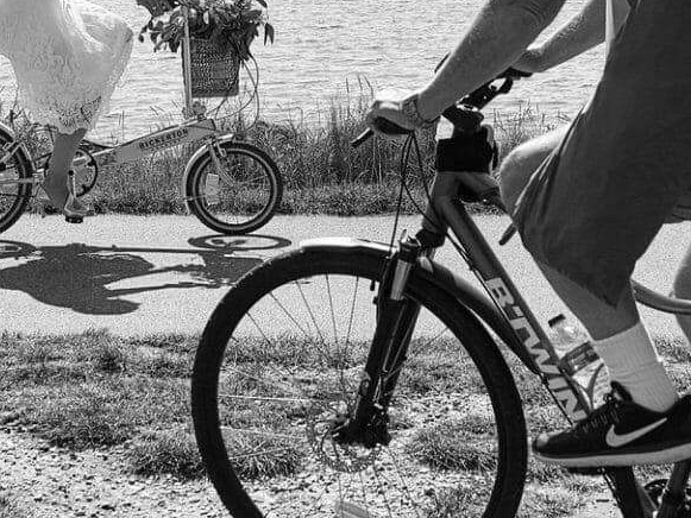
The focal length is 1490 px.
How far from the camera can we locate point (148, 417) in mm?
4981

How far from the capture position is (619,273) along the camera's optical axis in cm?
297

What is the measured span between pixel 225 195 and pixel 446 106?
548 cm

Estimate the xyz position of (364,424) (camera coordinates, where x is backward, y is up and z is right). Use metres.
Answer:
(-3.82, -0.42, 0.05)

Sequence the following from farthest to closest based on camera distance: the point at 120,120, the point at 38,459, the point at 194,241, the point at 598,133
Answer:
1. the point at 120,120
2. the point at 194,241
3. the point at 38,459
4. the point at 598,133

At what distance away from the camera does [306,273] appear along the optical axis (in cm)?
371

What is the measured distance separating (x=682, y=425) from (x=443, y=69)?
2.99ft

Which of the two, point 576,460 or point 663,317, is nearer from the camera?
point 576,460

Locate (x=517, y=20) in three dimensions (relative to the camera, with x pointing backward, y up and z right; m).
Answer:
(-2.97, 0.48, 0.35)

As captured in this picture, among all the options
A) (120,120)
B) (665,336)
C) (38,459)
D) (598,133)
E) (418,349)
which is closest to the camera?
(598,133)

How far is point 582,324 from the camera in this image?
128 inches

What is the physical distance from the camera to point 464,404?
4816 millimetres

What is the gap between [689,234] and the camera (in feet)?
27.4

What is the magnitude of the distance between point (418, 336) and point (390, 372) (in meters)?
0.11

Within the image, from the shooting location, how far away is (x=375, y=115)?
131 inches

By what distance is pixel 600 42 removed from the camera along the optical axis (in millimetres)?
3647

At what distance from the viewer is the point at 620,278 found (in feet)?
9.80

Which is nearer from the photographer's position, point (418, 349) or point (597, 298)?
point (597, 298)

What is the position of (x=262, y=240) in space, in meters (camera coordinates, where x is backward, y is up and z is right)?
(-8.24, 0.10, -0.46)

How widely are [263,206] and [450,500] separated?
470 cm

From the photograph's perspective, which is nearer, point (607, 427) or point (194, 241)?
point (607, 427)

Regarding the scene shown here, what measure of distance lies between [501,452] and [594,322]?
609 millimetres

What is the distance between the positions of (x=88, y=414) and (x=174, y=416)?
29 cm
